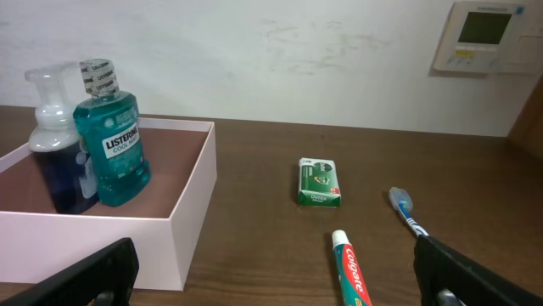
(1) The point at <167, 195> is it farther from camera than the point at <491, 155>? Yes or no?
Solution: no
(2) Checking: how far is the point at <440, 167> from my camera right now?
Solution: 49.1 cm
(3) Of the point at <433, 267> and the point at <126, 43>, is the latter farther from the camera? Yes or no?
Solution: yes
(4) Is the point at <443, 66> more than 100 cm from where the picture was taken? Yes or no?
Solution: no
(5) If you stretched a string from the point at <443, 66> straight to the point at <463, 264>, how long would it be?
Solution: 62.3 cm
